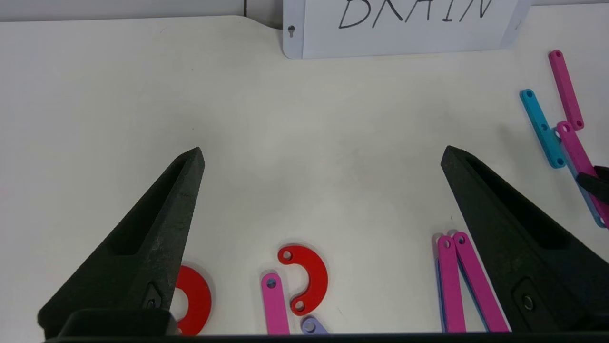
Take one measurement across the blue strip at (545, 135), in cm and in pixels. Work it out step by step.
Physical size: about 11.7 cm
Edge pixels: (525, 89), (560, 167)
Apparent size = sqrt((560 - 525)^2 + (167 - 89)^2) = 85 px
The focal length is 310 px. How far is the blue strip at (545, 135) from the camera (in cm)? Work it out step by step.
Depth = focal length * physical size / apparent size = 310 * 11.7 / 85 = 42.7 cm
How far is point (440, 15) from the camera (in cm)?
39.5
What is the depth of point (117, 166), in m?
0.316
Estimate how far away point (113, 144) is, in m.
0.322
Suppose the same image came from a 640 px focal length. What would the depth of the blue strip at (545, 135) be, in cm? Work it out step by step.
Depth = focal length * physical size / apparent size = 640 * 11.7 / 85 = 88.1 cm
